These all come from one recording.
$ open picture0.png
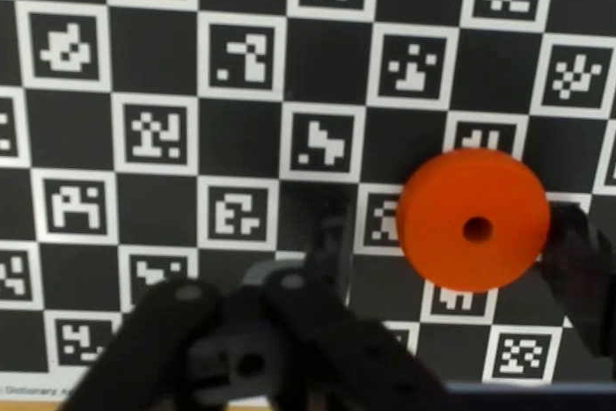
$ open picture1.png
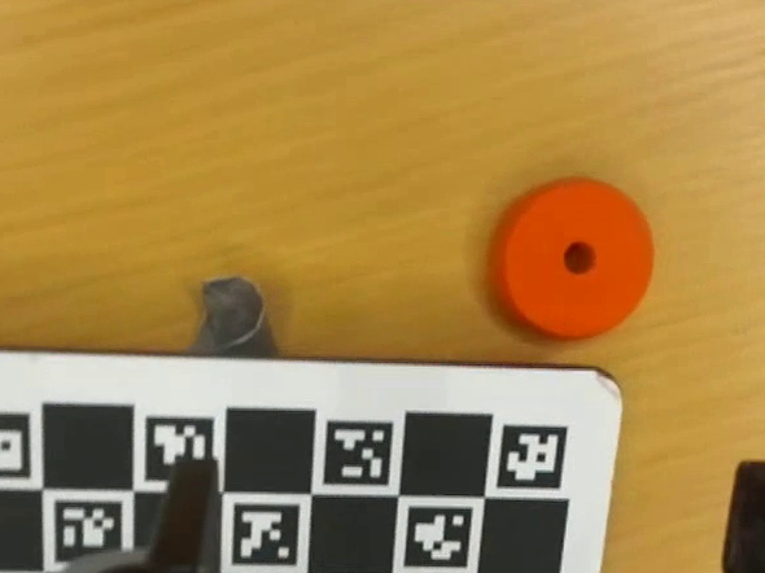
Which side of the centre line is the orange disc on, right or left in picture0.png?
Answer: right
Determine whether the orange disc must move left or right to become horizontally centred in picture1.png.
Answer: left
